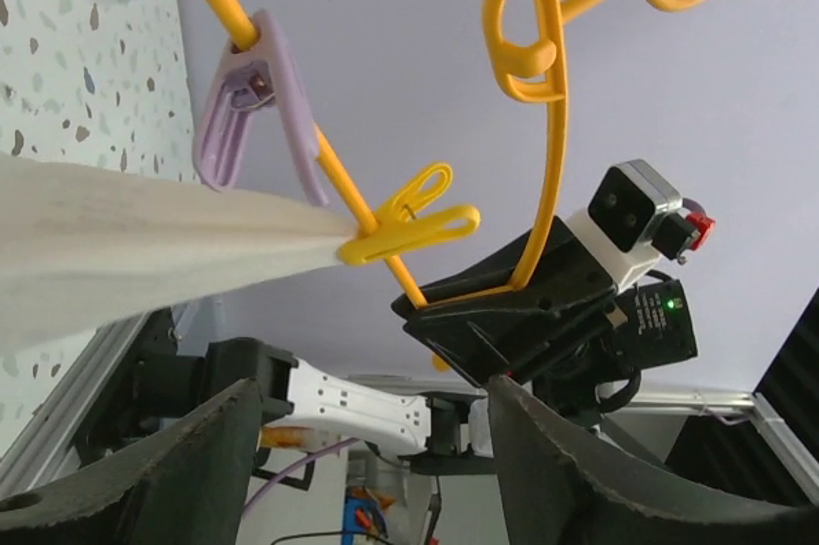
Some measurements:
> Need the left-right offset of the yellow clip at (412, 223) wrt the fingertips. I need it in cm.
Right 1.1 cm
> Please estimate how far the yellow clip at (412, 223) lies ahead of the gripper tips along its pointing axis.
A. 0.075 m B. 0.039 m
A
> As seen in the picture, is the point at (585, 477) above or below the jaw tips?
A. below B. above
A
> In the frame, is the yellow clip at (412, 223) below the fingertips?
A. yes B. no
B
